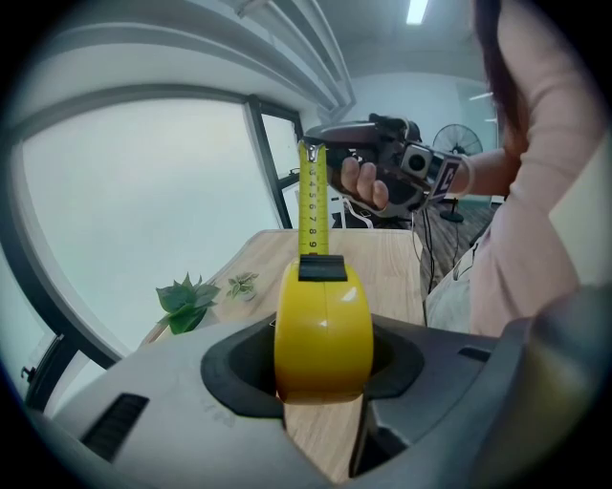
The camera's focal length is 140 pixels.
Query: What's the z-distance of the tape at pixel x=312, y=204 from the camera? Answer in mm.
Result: 109 mm
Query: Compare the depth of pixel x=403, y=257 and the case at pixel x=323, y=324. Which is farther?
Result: pixel x=403, y=257
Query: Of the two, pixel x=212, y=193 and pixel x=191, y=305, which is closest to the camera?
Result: pixel x=191, y=305
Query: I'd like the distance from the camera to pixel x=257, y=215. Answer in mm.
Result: 1234 mm
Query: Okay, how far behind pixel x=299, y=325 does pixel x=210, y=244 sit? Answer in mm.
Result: 779 mm
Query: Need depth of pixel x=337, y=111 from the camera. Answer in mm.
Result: 2003 mm
